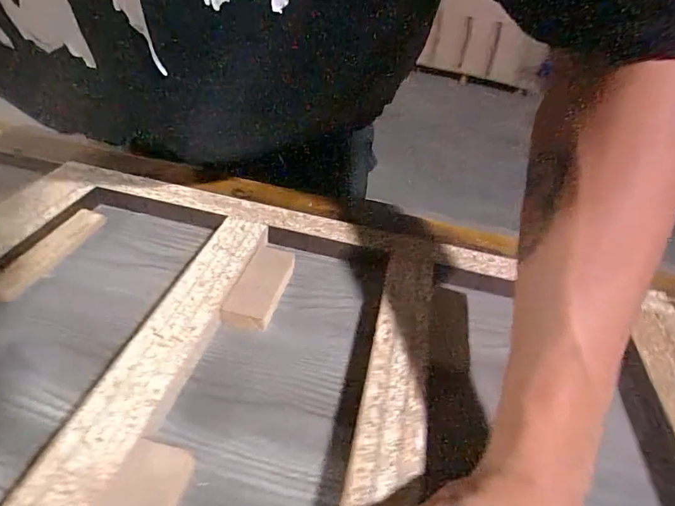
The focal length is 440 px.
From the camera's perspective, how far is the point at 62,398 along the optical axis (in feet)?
0.851

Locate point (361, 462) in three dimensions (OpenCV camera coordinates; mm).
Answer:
(13, 111, 233)

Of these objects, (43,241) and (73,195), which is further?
(73,195)

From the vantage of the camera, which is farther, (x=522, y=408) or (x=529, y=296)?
(x=529, y=296)

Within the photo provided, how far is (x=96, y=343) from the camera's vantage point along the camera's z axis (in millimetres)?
297

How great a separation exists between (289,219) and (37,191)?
0.221 m

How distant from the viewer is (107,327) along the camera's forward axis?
1.007 feet

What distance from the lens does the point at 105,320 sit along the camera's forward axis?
0.313 m

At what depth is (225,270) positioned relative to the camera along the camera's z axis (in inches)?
13.32

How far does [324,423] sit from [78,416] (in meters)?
0.135

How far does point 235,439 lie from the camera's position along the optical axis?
25.9 centimetres

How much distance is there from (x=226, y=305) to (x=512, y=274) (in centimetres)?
23.5

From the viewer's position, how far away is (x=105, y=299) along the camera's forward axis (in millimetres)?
330

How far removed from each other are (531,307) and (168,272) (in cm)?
27.4

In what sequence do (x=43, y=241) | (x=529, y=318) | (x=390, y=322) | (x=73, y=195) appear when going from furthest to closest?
(x=73, y=195)
(x=43, y=241)
(x=390, y=322)
(x=529, y=318)

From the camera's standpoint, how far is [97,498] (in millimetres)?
205

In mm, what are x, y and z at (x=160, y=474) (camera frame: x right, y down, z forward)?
(-89, 112, 223)

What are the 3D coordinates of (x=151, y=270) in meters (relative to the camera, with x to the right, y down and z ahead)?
(-0.153, 0.014, 0.364)

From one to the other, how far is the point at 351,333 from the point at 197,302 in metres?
0.113

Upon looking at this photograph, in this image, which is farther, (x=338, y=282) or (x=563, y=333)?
(x=338, y=282)

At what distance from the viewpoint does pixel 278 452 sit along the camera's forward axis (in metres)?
0.254

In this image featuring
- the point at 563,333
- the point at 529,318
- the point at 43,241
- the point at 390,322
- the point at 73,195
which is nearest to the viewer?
the point at 563,333
